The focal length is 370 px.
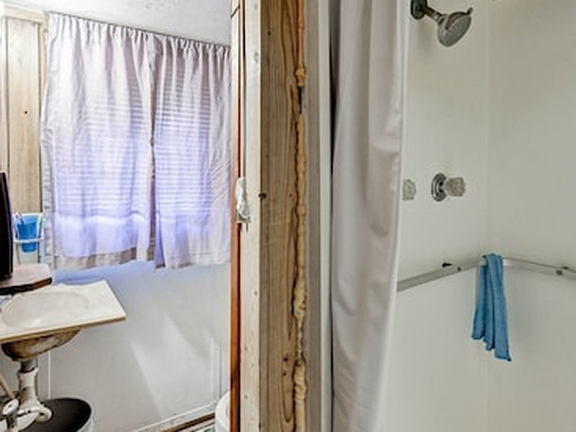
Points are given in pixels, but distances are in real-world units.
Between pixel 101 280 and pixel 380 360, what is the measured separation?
1650mm

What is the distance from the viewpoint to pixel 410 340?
1.35m

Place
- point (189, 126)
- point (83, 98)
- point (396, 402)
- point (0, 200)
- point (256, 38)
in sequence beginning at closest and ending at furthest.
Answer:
point (256, 38), point (0, 200), point (396, 402), point (83, 98), point (189, 126)

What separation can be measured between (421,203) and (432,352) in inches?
21.8

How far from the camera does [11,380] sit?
1.84 meters

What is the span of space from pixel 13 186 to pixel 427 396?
6.41ft

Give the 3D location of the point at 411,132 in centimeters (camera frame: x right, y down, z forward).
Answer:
(44, -30, 126)

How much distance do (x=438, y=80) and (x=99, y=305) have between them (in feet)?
5.56

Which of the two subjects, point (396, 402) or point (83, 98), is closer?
point (396, 402)

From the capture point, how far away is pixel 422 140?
4.23 ft

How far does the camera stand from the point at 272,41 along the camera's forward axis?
784mm

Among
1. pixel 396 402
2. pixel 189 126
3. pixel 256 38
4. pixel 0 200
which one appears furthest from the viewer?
pixel 189 126

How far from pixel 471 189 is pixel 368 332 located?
2.98 feet

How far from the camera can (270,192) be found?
0.83m

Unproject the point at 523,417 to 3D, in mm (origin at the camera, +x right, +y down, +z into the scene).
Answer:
(914, 761, 1531)

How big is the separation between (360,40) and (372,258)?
51cm

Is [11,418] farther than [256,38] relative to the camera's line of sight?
Yes

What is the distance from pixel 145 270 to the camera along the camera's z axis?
2.14 meters

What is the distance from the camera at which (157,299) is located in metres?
2.20

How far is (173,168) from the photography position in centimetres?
205

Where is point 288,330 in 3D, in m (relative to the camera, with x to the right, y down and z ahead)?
(0.00, 0.26, 0.91)

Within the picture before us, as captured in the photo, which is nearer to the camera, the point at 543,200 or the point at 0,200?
the point at 0,200

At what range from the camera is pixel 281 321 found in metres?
0.90
